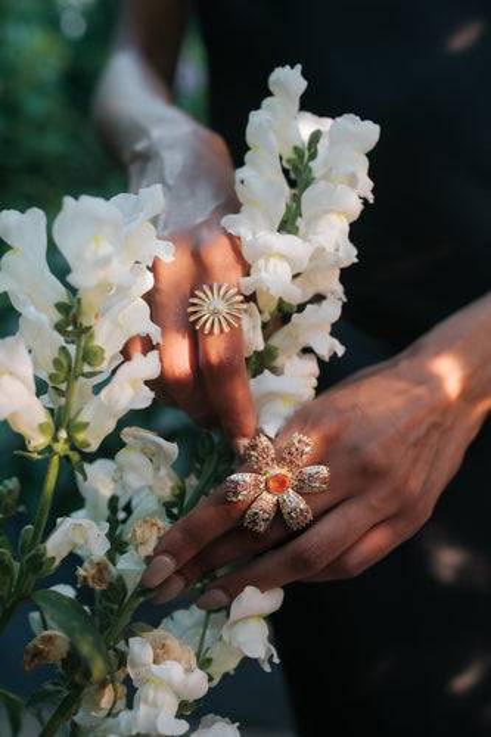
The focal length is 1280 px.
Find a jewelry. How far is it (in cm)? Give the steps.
Location: (277, 482)
Opposite edges: (244, 525), (313, 441)
Size in the image = sqrt((313 - 244)**2 + (525 - 441)**2) = 109 px
Actual size ~ 5.1 cm
Distance from the camera = focal length * actual size / size in the image = 1280 * 5.1 / 109 = 59.9 cm
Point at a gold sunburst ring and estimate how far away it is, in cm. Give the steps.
Location: (216, 308)
Opposite edges: (189, 313), (244, 302)
Size in the image = sqrt((244 - 189)**2 + (313 - 302)**2) = 56 px
Actual size ~ 2.6 cm
Distance from the camera = focal length * actual size / size in the image = 1280 * 2.6 / 56 = 59.4 cm
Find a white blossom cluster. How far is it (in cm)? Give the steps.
Location: (297, 239)
Opposite edges: (273, 434), (300, 68)
Size in the image = sqrt((300 - 273)**2 + (434 - 68)**2) = 367 px
Actual size ~ 17.5 cm
Distance from the camera = focal length * actual size / size in the image = 1280 * 17.5 / 367 = 61.0 cm
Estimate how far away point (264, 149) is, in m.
0.621
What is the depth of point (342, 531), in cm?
61.4
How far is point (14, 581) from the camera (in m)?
0.541
